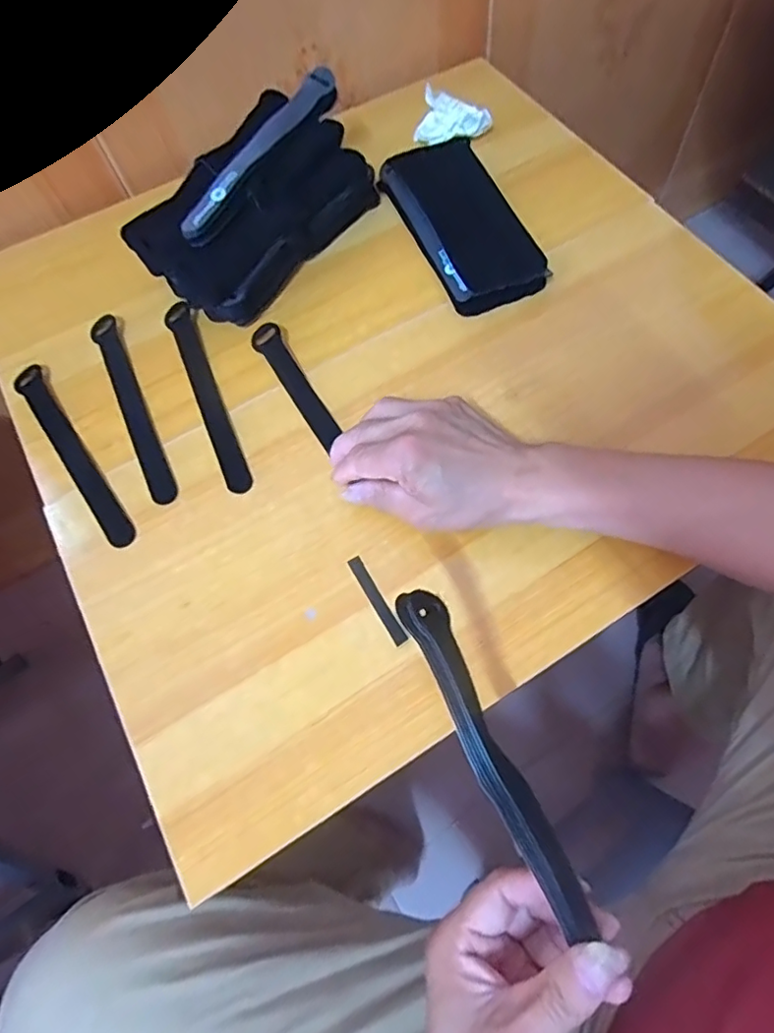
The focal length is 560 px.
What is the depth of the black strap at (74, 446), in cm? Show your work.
Opposite edges: (23, 370), (126, 547)
Real span ≈ 16.1 cm
Span in pixels = √((126 − 23)² + (547 − 370)²) = 205 px
Distance from the camera = focal length × real span ÷ span in pixels = 560 × 16.1 ÷ 205 = 44.0 cm
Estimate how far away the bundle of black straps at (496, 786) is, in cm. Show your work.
Opposite edges: (411, 592), (581, 942)
Real span ≈ 18.7 cm
Span in pixels = √((581 − 411)² + (942 − 592)²) = 389 px
Distance from the camera = focal length × real span ÷ span in pixels = 560 × 18.7 ÷ 389 = 26.9 cm
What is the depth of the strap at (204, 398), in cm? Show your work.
Opposite edges: (175, 304), (241, 494)
Real span ≈ 16.4 cm
Span in pixels = √((241 − 175)² + (494 − 304)²) = 201 px
Distance from the camera = focal length × real span ÷ span in pixels = 560 × 16.4 ÷ 201 = 45.7 cm
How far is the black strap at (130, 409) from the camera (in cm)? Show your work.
Opposite edges: (100, 318), (167, 504)
Real span ≈ 16.2 cm
Span in pixels = √((167 − 100)² + (504 − 318)²) = 198 px
Distance from the camera = focal length × real span ÷ span in pixels = 560 × 16.2 ÷ 198 = 45.8 cm
